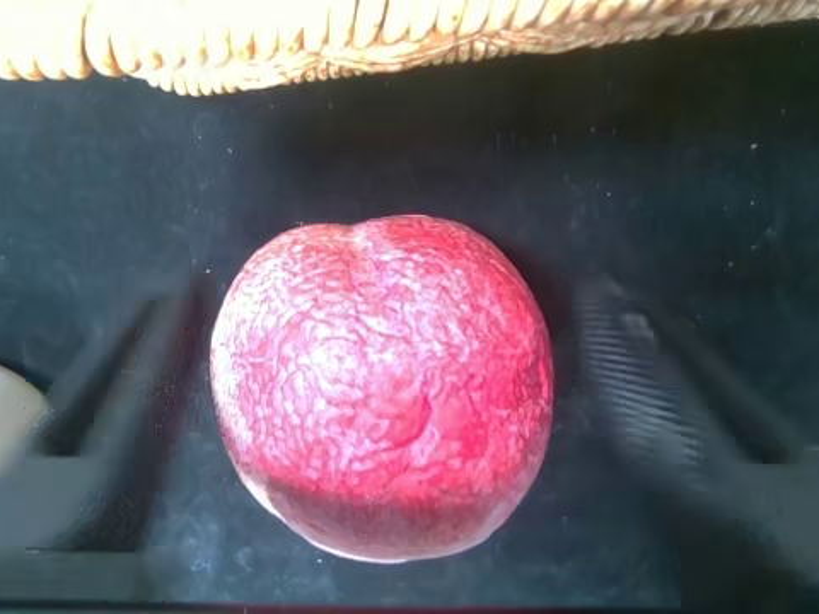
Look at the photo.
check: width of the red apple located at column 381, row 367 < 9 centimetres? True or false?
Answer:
true
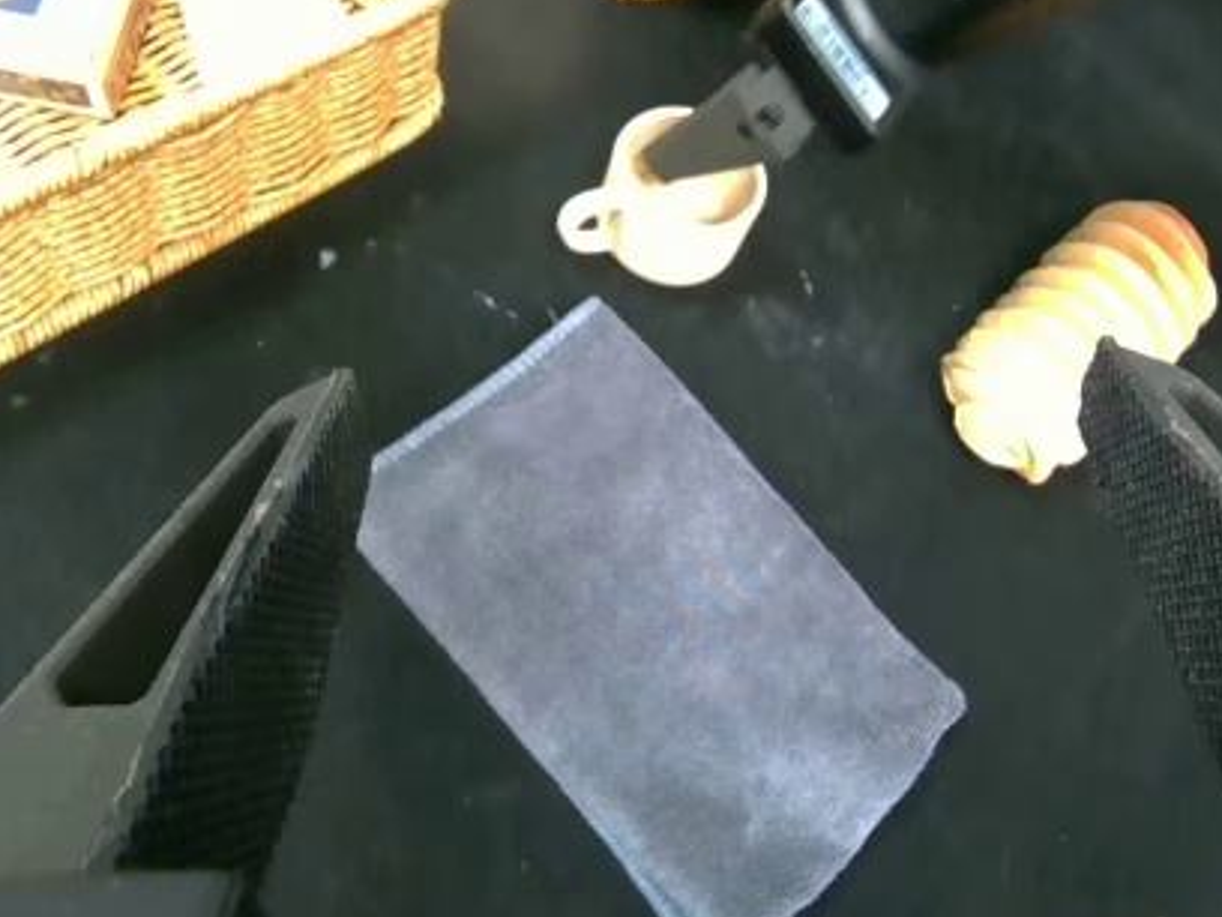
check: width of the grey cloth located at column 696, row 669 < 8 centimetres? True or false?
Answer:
false
